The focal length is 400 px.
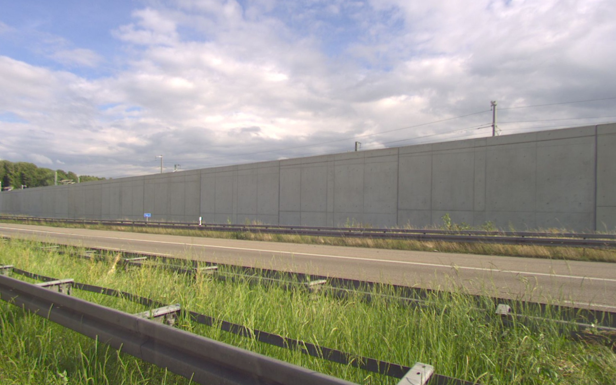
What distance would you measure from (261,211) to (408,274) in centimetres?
2305

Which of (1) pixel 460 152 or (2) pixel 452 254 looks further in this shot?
(1) pixel 460 152

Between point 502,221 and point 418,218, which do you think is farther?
point 418,218

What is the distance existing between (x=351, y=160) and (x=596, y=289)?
65.1ft

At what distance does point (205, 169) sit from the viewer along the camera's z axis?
37274mm

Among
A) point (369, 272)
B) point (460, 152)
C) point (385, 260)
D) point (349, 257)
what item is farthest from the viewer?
point (460, 152)

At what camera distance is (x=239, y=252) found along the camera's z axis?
1637 cm

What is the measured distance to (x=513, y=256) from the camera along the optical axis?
16047mm

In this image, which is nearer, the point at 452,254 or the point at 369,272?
the point at 369,272

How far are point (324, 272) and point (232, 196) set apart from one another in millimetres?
25525

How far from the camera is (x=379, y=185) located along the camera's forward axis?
26.6 meters

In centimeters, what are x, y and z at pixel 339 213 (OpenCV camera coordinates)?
(221, 146, 2827)

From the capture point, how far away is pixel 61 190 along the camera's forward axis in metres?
56.6

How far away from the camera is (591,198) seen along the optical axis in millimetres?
20066

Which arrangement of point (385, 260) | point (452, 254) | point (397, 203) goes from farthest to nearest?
1. point (397, 203)
2. point (452, 254)
3. point (385, 260)

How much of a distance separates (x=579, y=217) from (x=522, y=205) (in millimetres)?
2483

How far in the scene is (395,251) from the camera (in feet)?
59.8

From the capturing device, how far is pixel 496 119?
42535 mm

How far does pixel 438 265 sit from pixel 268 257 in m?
5.87

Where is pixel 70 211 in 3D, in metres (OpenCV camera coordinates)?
(-33.86, 2.65, 54.44)

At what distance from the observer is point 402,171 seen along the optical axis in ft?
84.4

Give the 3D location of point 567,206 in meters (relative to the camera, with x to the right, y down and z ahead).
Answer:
(12.86, 0.70, 20.61)

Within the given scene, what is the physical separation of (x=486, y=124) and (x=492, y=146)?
21677 mm
